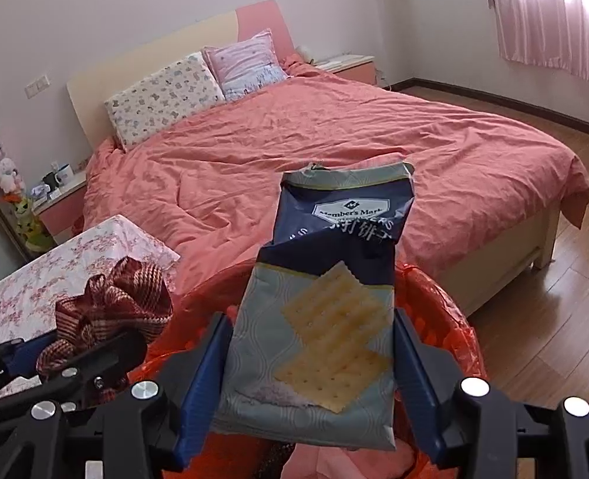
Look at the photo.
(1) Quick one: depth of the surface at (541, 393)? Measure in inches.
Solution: 30 in, roughly.
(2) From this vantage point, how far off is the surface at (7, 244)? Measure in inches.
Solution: Somewhere near 77 in.
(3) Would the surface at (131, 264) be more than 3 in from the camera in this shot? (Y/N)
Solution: Y
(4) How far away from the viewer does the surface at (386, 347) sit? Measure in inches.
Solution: Its depth is about 4 in.
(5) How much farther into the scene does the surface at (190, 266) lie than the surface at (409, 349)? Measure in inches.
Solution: Roughly 27 in.
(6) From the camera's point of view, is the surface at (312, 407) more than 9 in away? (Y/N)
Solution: N
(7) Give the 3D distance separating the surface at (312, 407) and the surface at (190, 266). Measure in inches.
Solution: 28 in
